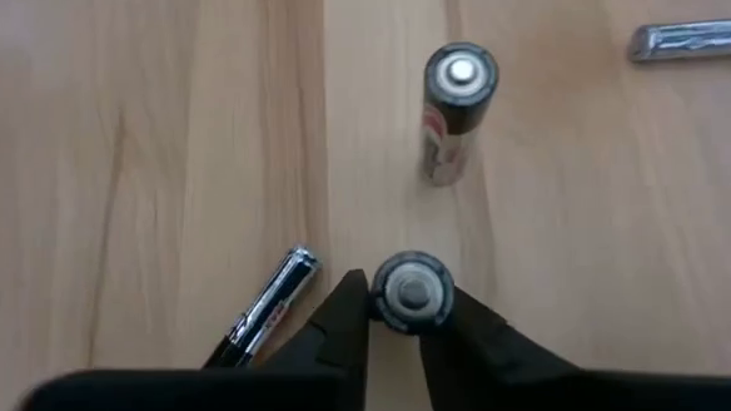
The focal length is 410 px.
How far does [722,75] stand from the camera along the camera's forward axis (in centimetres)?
12.1

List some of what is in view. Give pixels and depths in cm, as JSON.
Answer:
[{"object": "small upright battery", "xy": [416, 292], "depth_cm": 7.5}]

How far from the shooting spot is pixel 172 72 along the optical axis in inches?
5.25

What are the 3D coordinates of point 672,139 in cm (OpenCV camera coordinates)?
(8.8, -1.9, 11.7)

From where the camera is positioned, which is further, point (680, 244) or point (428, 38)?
point (428, 38)

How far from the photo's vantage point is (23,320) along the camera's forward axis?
0.375 ft

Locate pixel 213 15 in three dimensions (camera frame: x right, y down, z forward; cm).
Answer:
(-5.2, -6.5, 13.8)

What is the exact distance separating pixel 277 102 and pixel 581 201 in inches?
3.72

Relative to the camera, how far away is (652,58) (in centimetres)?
12.3

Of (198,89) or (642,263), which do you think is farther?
(198,89)

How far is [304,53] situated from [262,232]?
6.0 centimetres

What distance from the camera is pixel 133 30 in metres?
0.139

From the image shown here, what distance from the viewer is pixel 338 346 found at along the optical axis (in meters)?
0.064

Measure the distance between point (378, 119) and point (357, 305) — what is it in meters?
0.063

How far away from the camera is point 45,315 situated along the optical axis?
114 mm

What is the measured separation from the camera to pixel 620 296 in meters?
0.106

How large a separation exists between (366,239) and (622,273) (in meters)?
0.069
